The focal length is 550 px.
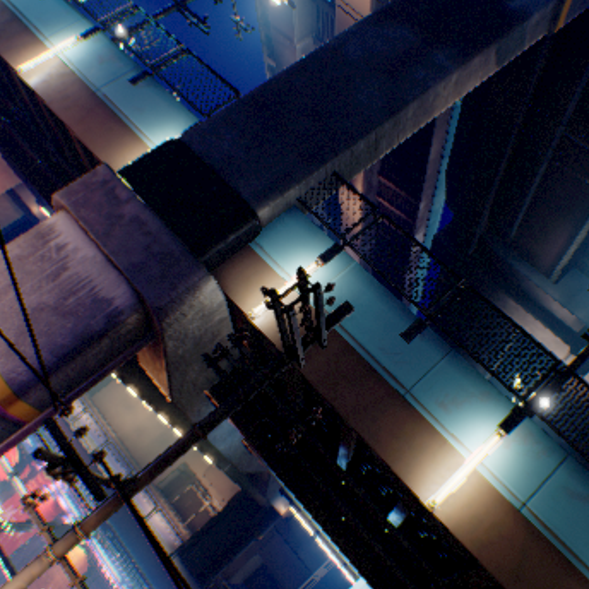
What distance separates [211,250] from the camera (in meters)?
11.6

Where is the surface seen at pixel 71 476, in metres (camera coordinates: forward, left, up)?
(5.28, 2.08, -1.72)

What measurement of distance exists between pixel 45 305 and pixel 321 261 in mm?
5580

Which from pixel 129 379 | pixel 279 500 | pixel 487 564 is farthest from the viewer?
pixel 279 500

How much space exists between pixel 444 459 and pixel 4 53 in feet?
51.7

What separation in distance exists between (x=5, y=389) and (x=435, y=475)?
7.98 metres

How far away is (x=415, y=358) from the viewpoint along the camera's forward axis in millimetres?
10641

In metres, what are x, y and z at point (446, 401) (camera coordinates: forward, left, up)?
(10.18, -2.90, -2.03)

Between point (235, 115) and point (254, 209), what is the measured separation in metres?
2.77

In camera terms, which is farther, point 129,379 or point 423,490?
point 129,379

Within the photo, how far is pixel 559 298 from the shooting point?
2611 cm

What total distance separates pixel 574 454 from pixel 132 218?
1551 inches

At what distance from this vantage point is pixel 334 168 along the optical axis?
12.8 m

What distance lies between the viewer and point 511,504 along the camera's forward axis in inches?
364

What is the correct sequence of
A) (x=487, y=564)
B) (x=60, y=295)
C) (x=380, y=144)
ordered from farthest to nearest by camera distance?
(x=380, y=144)
(x=60, y=295)
(x=487, y=564)

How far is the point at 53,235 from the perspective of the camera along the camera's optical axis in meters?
11.9

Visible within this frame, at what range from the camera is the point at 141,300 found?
36.4 feet

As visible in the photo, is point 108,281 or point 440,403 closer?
point 440,403

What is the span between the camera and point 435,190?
32.7 m

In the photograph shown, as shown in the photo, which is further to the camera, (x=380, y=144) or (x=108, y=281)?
(x=380, y=144)

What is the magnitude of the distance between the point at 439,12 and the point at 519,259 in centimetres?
1610

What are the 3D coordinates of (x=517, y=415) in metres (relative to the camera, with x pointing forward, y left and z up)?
(9.90, -4.19, -2.25)

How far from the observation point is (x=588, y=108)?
19128 mm
